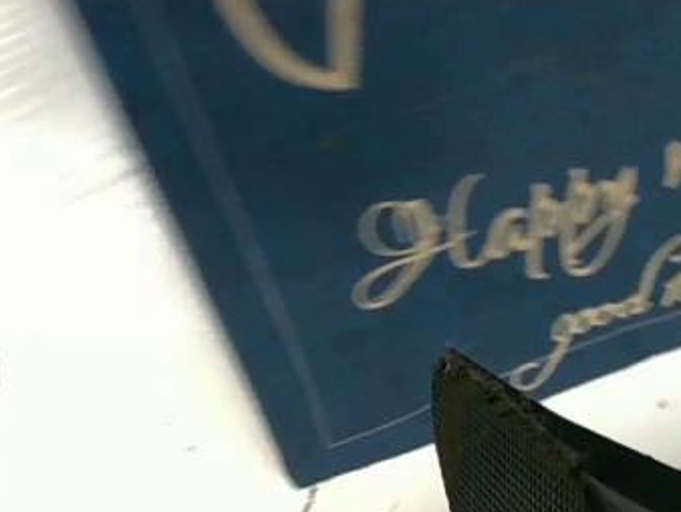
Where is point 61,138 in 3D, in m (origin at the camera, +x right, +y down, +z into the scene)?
(-0.073, -0.031, 0.201)

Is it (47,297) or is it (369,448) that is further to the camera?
(369,448)

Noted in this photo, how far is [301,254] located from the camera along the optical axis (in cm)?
23.9

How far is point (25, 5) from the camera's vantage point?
181 mm

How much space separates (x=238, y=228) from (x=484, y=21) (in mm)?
86

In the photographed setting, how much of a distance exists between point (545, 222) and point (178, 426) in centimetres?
13.8

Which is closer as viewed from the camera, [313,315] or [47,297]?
[47,297]

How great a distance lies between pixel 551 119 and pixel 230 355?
12.0 centimetres

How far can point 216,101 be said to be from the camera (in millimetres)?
204

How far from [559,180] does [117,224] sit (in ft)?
0.429

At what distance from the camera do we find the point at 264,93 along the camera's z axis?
0.678 feet

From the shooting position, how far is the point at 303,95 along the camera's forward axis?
21.0 cm

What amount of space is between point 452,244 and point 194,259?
0.260ft

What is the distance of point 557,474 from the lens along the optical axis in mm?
94

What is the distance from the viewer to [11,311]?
0.227 metres

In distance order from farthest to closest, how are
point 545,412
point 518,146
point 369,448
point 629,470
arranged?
1. point 369,448
2. point 518,146
3. point 545,412
4. point 629,470

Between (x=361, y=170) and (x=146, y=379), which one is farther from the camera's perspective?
(x=146, y=379)

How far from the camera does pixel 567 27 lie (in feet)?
0.716

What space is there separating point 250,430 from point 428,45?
144 mm

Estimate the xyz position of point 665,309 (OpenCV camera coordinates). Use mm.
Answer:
(110, 18, 286)

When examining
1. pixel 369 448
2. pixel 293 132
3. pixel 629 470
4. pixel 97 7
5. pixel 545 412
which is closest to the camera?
pixel 629 470

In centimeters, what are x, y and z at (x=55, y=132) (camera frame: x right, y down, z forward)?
(-7.4, -3.2, 20.0)

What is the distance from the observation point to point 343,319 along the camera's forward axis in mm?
256
